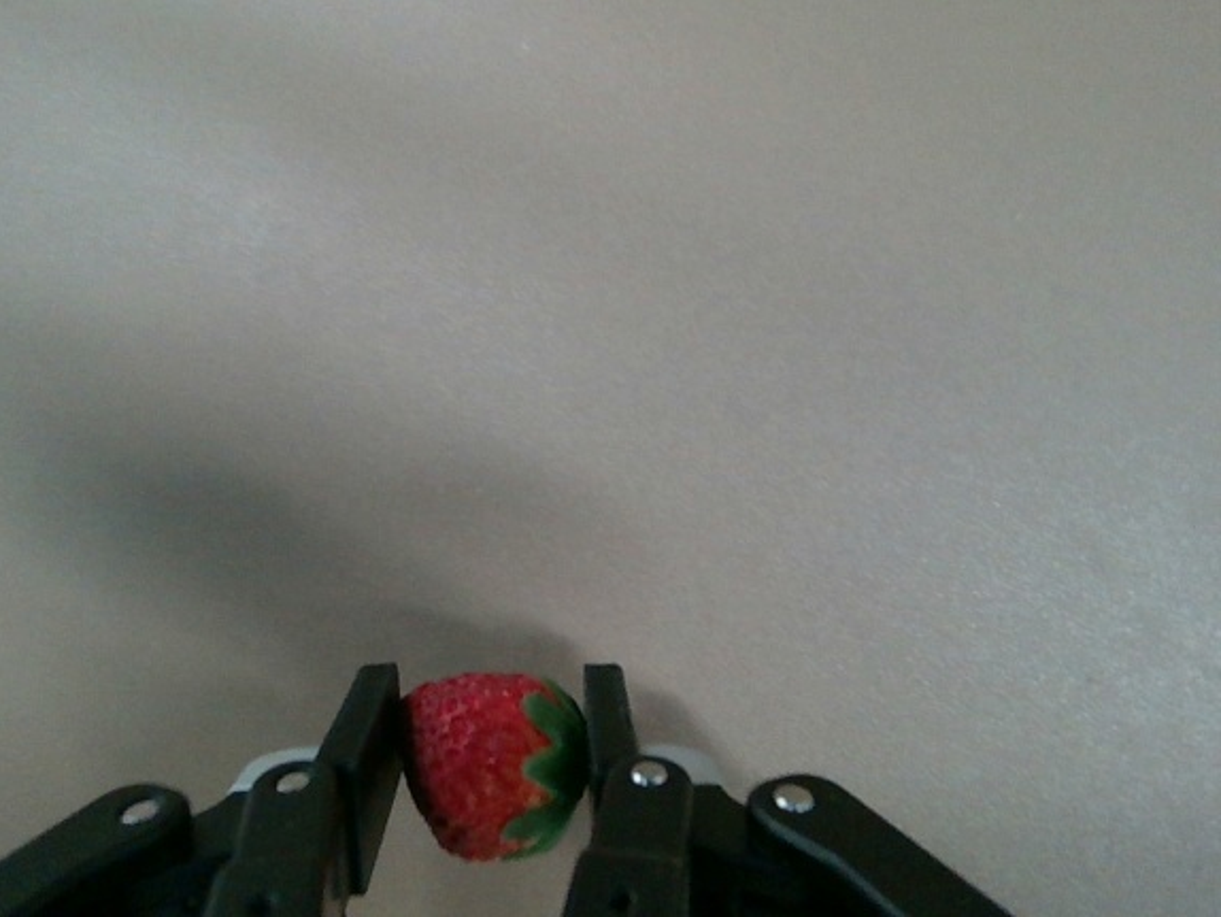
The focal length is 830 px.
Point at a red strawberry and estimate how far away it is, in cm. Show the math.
Location: (494, 758)
Opposite edges: (495, 675), (495, 858)
Apparent span = 858 − 675 = 183 px
Actual span ≈ 2.9 cm
Depth = focal length × actual span / apparent span = 830 × 2.9 / 183 = 13.2 cm
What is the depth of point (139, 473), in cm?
21.2
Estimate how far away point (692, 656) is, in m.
0.178
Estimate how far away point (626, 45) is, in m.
0.208
